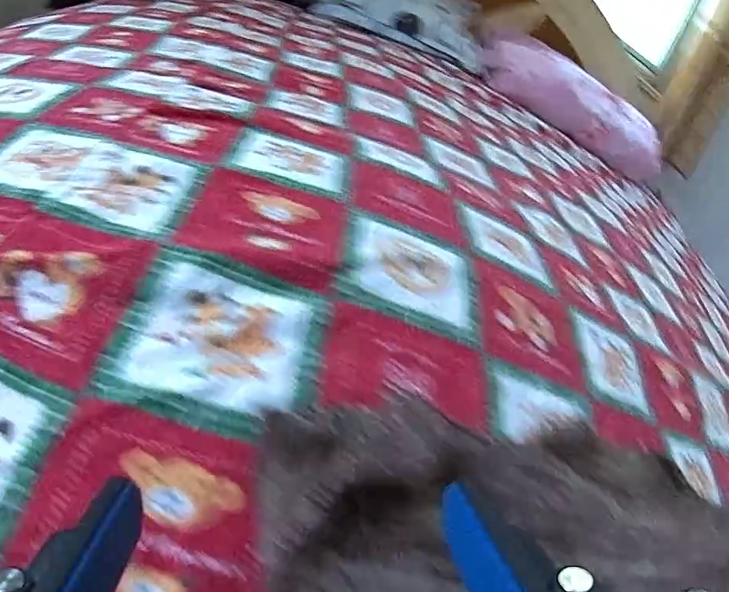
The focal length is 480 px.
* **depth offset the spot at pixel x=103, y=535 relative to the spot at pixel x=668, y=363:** -335 mm
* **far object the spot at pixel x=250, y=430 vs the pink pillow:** the pink pillow
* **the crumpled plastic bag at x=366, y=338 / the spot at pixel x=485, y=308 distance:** crumpled plastic bag not visible
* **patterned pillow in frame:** yes
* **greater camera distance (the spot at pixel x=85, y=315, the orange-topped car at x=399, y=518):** not in frame
